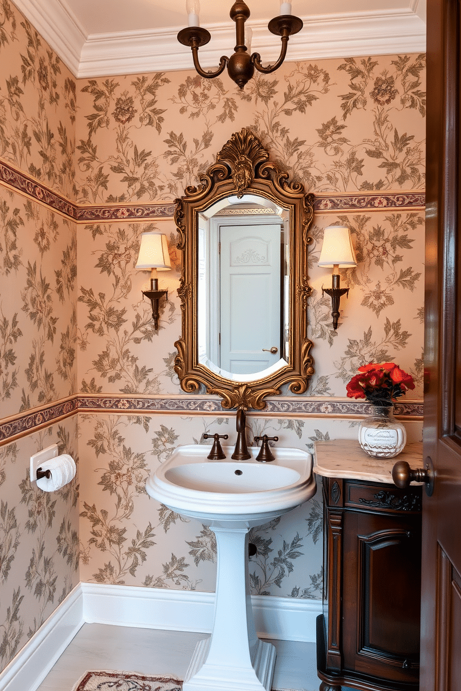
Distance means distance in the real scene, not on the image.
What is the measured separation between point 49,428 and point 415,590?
1549mm

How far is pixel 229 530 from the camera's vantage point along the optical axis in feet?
6.44

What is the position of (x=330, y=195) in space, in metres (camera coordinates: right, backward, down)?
(0.43, -2.28, -0.65)

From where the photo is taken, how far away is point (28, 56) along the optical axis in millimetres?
2027

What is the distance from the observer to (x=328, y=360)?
229 centimetres

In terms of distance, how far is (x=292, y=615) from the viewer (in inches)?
91.2

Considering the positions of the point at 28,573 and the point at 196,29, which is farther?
the point at 28,573

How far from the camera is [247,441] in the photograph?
2.34 meters

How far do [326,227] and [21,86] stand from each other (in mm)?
1296

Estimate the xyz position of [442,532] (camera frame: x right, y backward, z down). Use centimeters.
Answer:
(38, -92, 34)

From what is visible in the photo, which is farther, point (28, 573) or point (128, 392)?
point (128, 392)

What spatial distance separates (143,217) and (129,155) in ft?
0.95

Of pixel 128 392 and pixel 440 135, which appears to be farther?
pixel 128 392

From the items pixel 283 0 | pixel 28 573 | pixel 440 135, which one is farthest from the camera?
pixel 28 573

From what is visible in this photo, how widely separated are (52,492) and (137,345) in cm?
74

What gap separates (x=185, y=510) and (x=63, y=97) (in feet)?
5.97

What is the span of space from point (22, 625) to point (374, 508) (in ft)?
4.59

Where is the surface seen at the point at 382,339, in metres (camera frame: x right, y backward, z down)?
(0.66, -2.26, -0.02)

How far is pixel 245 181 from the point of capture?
2.29 meters

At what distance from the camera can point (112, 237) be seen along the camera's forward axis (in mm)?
2456

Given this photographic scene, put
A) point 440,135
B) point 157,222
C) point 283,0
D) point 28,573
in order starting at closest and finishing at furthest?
1. point 440,135
2. point 283,0
3. point 28,573
4. point 157,222

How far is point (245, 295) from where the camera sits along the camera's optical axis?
2311mm

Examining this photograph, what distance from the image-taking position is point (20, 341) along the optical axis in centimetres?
198
